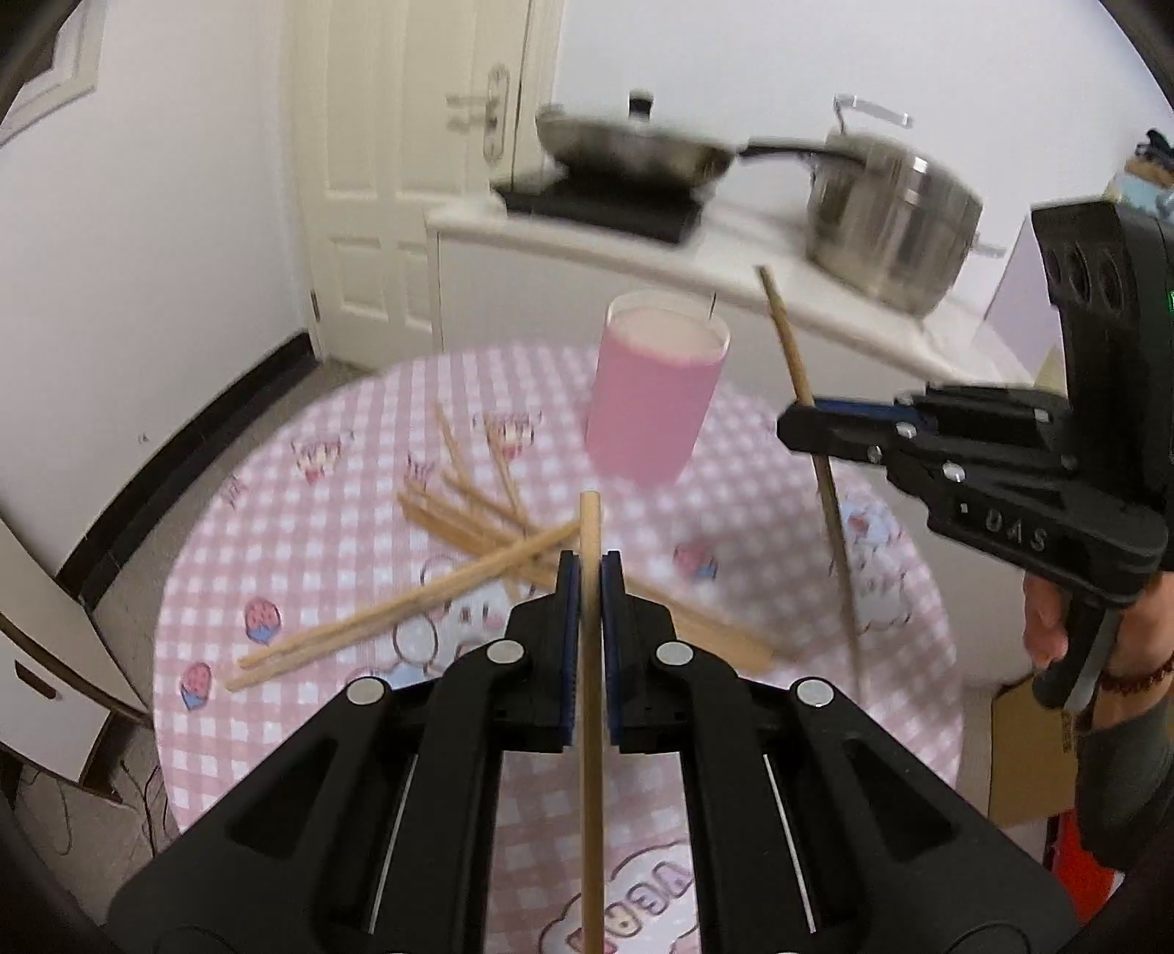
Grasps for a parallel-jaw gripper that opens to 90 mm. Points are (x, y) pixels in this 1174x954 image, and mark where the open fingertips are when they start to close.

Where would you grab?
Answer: [[593, 346], [723, 379]]

